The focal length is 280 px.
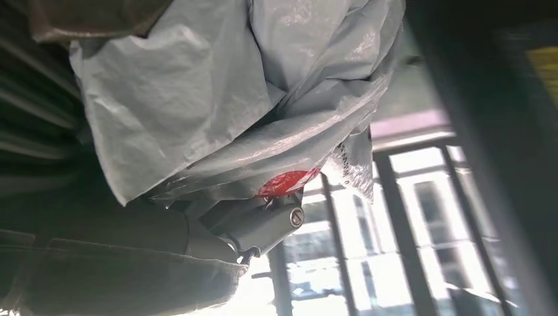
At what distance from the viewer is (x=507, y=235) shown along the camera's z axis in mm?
201

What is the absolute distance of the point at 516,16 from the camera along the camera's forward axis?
233mm

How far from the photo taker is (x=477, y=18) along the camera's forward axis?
0.239m

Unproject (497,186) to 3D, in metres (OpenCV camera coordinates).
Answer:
(0.162, 0.018, 0.206)

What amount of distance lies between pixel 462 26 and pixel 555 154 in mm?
124

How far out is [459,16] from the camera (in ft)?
0.796

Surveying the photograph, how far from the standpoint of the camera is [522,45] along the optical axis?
22.5 cm

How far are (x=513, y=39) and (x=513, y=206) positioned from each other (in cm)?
13.5

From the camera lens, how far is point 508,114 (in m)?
0.215

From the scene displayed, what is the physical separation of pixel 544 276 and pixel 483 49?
17.5 cm

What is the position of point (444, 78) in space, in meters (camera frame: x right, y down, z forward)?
(0.138, -0.069, 0.233)

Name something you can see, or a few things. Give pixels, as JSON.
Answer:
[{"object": "package", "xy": [218, 99]}]

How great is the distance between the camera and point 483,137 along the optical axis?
0.705ft

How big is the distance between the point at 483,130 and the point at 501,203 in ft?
0.184

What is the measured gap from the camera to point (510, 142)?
0.210 m
